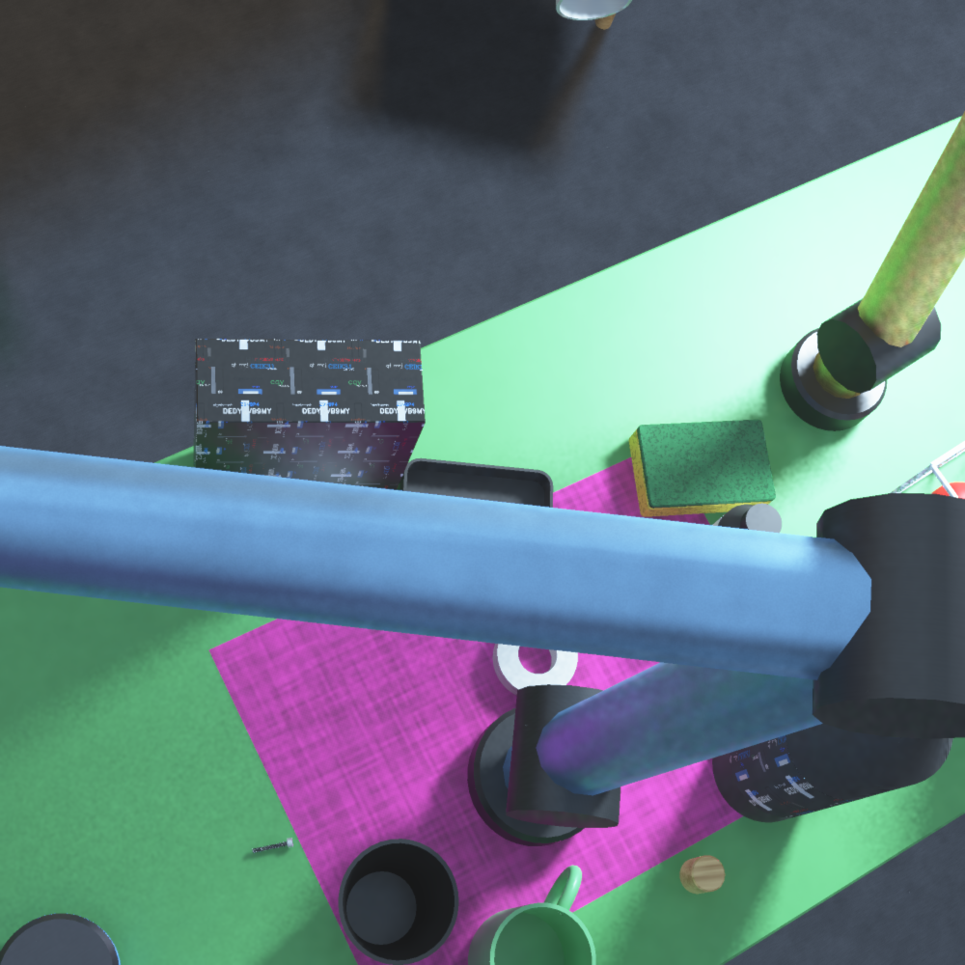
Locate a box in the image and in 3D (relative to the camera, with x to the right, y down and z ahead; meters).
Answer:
[309, 408], at (-0.116, -0.049, 0.977)

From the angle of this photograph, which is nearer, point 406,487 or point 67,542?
point 67,542

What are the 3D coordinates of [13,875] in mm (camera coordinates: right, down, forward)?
(-338, 284, 1057)

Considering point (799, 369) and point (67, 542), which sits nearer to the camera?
point (67, 542)

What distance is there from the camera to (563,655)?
1.17 m

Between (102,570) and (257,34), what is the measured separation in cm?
191.0

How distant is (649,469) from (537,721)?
28.4 cm

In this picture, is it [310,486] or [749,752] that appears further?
[749,752]

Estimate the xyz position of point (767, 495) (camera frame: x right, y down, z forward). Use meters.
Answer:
(0.241, 0.011, 1.235)

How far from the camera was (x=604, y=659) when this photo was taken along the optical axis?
119.4 centimetres

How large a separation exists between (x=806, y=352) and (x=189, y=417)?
110.4cm

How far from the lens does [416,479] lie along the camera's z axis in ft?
3.97

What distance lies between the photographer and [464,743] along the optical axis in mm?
1150

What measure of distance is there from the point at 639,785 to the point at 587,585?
59.9 centimetres

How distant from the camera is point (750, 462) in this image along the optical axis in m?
1.24

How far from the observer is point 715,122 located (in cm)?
247.2

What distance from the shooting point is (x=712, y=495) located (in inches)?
48.24

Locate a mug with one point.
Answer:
(537, 931)

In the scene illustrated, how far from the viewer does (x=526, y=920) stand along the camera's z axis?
111.2cm
